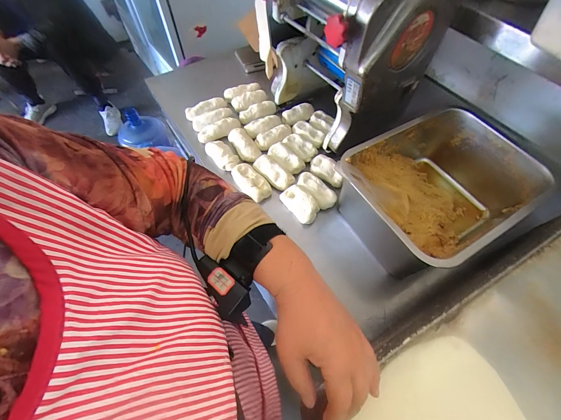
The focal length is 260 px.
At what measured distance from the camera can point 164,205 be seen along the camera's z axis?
11.08 inches

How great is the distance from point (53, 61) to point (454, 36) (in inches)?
75.09

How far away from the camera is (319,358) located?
0.225m

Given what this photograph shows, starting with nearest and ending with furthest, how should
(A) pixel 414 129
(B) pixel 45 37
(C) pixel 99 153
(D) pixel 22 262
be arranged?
1. (D) pixel 22 262
2. (C) pixel 99 153
3. (A) pixel 414 129
4. (B) pixel 45 37

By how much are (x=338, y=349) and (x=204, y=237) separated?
0.175 m

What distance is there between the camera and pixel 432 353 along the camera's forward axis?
30.1 cm

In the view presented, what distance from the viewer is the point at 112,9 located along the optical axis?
75.72 inches

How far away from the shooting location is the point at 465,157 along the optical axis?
2.039ft

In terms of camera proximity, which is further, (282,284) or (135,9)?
(135,9)

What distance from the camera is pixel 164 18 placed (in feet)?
3.659

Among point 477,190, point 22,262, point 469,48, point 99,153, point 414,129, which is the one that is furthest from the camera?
point 469,48

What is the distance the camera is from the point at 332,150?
26.32 inches

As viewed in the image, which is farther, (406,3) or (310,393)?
(406,3)

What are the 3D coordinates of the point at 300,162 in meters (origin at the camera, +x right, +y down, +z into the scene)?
(0.050, -0.117, 0.647)

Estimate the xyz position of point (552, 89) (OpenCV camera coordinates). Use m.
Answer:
(0.709, -0.313, 0.680)

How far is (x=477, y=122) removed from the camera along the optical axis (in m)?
0.552

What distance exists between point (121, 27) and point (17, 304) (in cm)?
248.5

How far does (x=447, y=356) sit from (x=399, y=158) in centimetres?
41.1

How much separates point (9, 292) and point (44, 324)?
26 mm

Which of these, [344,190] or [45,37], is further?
[45,37]

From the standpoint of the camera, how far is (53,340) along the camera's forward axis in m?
0.142

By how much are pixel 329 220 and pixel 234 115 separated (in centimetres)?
41.7

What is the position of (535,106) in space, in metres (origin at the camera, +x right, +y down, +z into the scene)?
(0.714, -0.291, 0.731)
